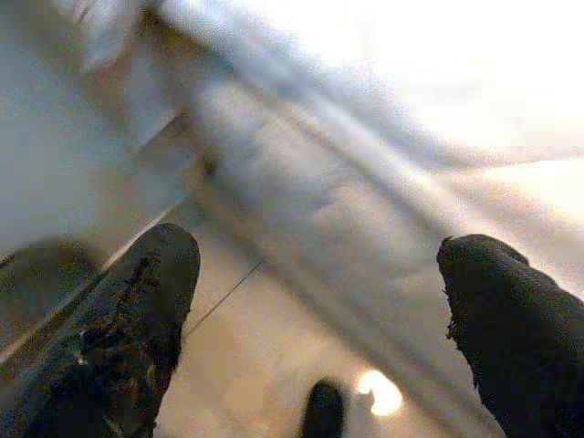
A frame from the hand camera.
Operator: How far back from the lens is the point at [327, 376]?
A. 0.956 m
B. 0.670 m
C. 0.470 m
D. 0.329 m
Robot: B.
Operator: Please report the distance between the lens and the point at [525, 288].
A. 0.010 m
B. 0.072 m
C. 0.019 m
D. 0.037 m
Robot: B.
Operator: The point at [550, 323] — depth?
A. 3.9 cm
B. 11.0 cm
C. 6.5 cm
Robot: C.
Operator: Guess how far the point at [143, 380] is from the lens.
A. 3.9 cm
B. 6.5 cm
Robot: B.
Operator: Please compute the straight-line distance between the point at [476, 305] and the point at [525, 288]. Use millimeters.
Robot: 14 mm
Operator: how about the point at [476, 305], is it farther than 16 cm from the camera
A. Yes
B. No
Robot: B.
